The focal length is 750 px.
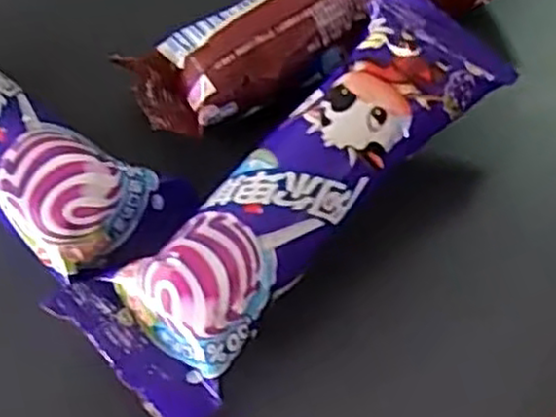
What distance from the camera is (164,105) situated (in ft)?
0.624

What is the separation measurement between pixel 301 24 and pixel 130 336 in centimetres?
8.9

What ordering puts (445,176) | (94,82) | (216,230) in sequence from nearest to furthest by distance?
(216,230)
(445,176)
(94,82)

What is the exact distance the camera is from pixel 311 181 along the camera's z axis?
6.31 inches

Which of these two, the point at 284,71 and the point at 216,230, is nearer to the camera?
the point at 216,230

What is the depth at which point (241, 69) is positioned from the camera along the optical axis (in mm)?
193

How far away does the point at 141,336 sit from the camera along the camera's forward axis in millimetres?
161

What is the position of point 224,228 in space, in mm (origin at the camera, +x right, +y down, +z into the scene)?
(-11, 4, 158)

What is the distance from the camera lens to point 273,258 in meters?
0.157

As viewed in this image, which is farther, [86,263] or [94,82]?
[94,82]

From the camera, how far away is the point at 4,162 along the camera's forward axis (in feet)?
0.578

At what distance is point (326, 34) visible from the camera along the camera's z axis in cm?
19.8

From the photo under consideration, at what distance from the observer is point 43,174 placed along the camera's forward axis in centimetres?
17.3

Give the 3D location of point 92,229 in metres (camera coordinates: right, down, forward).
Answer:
(-0.041, 0.005, 0.170)

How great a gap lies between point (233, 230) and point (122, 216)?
0.103 ft

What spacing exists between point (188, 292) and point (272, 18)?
7.7 cm

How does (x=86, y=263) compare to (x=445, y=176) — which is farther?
(x=445, y=176)

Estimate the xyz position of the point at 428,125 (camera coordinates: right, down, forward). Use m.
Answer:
(0.035, -0.019, 0.175)

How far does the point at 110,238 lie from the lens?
0.568ft

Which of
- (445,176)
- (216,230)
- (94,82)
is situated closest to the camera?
(216,230)

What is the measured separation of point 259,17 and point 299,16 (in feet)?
0.033

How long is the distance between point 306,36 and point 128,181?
6.0 centimetres

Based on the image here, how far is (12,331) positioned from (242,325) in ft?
0.279
